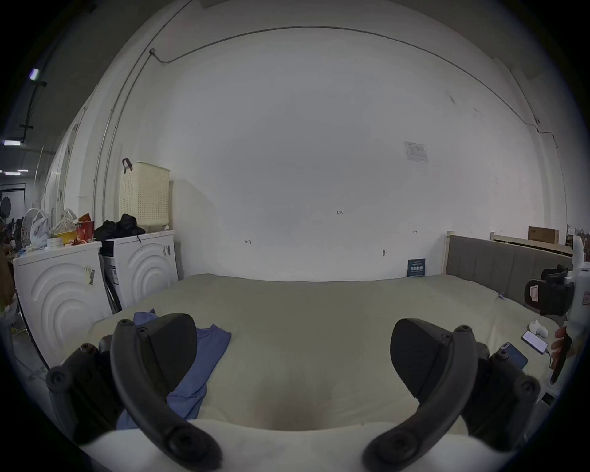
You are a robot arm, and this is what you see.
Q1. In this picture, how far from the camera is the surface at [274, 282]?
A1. roughly 43.6 inches

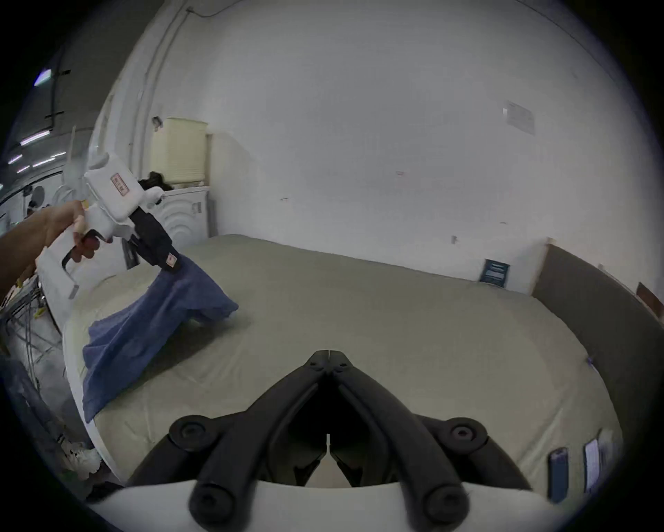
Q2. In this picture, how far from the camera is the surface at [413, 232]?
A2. roughly 36.8 inches

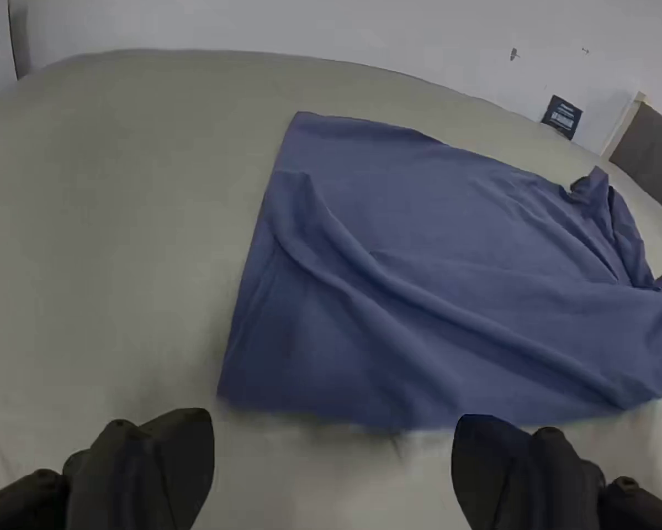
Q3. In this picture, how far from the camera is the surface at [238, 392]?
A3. roughly 5.6 inches

